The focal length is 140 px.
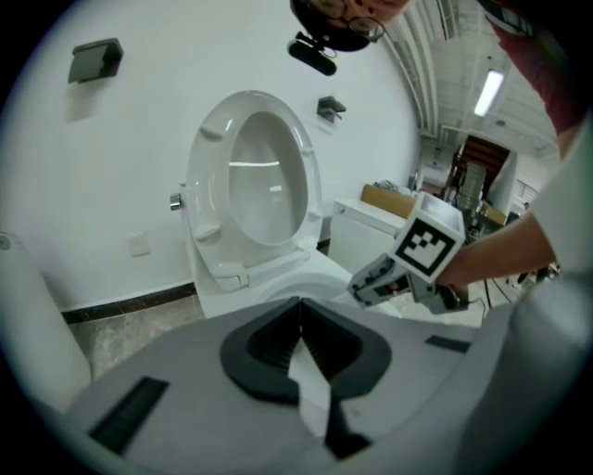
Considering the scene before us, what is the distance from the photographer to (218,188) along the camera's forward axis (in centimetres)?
22.4

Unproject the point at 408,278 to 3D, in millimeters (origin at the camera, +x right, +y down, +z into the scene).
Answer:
(154, 60, 163)

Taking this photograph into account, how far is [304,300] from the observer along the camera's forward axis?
0.097 meters

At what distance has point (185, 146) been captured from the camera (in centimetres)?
37.1

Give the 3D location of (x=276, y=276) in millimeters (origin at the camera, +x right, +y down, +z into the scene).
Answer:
(-56, 101, 347)

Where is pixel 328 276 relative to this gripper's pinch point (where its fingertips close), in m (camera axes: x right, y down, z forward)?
(0.079, 0.065, 0.283)

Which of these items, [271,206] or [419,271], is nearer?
[419,271]

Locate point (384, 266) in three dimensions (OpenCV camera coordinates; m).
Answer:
(0.142, 0.050, 0.206)

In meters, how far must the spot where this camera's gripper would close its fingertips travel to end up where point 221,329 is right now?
0.069

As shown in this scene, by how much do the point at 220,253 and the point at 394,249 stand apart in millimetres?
291

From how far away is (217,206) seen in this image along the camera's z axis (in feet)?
0.751

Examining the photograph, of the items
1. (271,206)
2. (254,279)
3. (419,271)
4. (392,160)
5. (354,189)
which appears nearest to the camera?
(419,271)

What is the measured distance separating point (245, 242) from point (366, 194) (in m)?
1.464

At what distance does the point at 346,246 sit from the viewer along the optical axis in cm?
92.0

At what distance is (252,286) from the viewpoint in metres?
0.304

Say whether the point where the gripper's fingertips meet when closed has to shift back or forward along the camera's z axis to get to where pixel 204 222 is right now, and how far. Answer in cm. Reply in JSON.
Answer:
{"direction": "forward", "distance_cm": 11.0}

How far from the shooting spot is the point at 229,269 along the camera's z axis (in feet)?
0.875

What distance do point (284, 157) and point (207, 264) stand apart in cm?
32.2

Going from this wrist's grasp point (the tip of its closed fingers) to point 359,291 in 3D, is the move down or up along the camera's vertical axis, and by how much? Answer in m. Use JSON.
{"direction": "down", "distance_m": 0.045}

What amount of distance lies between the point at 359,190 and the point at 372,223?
769 millimetres

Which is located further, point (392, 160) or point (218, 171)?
point (392, 160)

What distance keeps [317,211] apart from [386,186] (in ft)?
4.383

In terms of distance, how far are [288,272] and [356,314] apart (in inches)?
12.05

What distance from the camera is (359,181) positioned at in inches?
50.78

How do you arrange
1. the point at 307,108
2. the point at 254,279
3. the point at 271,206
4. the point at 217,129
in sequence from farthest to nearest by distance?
the point at 307,108 > the point at 271,206 > the point at 254,279 > the point at 217,129

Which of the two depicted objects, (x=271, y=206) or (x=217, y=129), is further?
(x=271, y=206)

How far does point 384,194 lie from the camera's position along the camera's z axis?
1.243 m
